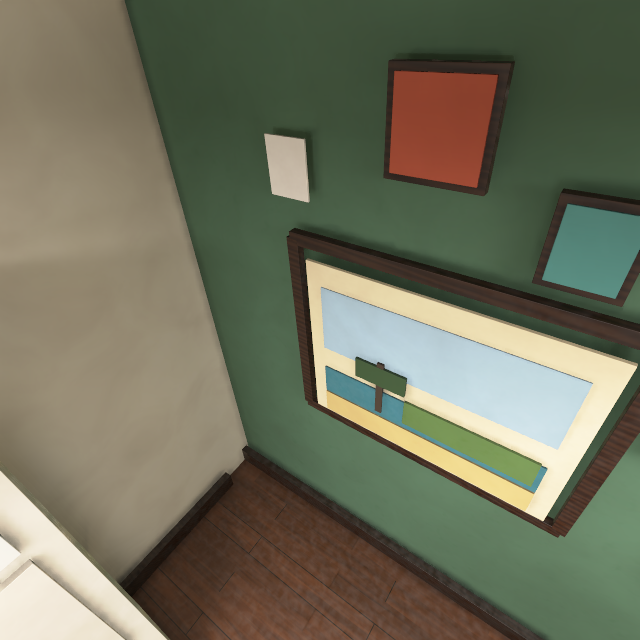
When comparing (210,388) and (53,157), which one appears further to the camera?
(210,388)

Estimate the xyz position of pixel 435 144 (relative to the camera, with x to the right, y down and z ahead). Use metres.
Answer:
(0.283, -0.429, 0.997)

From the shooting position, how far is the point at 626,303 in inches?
40.48

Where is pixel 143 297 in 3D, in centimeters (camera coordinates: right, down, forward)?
(-83.6, -10.7, 193.1)

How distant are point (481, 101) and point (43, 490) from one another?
223.4 centimetres

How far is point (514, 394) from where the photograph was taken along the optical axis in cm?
126.7

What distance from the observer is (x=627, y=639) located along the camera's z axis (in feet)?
5.699

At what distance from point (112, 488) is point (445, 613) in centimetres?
198.2

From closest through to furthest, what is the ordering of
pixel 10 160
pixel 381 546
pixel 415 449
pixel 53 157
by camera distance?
1. pixel 10 160
2. pixel 53 157
3. pixel 415 449
4. pixel 381 546

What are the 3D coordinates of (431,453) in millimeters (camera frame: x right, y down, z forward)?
(456, 546, 1669)

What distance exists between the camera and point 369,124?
1.171m

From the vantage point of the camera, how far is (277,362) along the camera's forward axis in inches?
86.71

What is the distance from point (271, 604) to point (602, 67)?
282.9 centimetres

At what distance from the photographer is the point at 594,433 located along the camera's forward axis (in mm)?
1181

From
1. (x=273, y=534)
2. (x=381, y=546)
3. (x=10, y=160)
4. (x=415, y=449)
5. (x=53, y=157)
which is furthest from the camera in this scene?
(x=273, y=534)

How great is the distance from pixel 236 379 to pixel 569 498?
1.872 metres

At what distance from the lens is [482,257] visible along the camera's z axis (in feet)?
3.897

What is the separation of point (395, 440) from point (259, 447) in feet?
5.050

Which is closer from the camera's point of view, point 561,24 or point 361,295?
point 561,24

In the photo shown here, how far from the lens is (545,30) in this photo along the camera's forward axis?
33.03 inches

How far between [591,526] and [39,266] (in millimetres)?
2262

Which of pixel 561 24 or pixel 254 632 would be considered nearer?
pixel 561 24

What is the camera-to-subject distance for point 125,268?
180.5 centimetres
